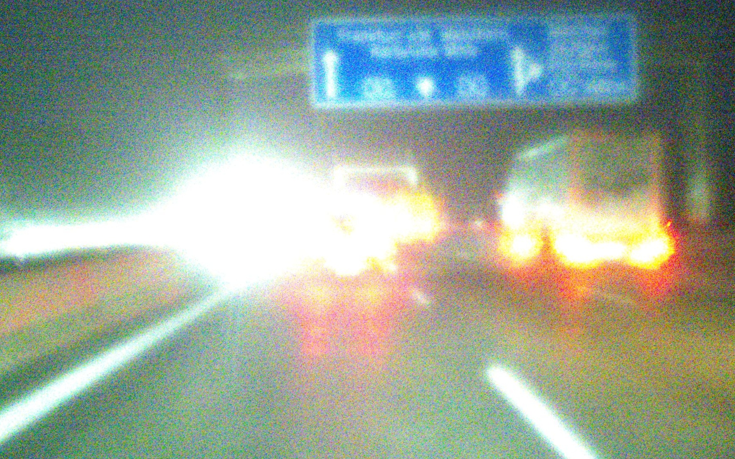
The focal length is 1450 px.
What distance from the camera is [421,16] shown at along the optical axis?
57685mm

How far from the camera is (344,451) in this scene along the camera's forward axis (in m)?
9.51

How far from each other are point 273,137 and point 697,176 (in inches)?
901

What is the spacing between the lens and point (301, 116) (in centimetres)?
5785

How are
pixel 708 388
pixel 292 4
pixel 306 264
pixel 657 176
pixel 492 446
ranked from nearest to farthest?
pixel 492 446 → pixel 708 388 → pixel 306 264 → pixel 657 176 → pixel 292 4

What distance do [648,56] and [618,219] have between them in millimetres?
20607

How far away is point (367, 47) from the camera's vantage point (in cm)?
5769

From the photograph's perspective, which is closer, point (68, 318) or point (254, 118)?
point (68, 318)

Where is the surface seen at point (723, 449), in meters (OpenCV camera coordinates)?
(2.40, 1.47, 9.76)

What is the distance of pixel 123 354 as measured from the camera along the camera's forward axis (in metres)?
16.0

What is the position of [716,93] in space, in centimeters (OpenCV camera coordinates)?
(1391, -541, 5788)

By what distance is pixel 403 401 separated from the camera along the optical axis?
12.4 metres

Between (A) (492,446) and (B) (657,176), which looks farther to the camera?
(B) (657,176)

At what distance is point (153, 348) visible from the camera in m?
17.5

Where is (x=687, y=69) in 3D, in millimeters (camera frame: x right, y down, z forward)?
(12667, -6298, 57548)

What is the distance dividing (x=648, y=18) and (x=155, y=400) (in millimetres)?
48275

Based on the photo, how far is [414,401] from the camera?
1234 cm

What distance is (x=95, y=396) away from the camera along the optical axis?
42.1ft

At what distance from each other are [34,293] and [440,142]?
42518 mm

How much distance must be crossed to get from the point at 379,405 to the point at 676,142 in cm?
2812

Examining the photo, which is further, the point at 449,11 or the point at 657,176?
the point at 449,11

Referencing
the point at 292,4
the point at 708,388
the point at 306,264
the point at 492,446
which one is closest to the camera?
the point at 492,446

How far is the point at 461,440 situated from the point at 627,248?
2950 centimetres
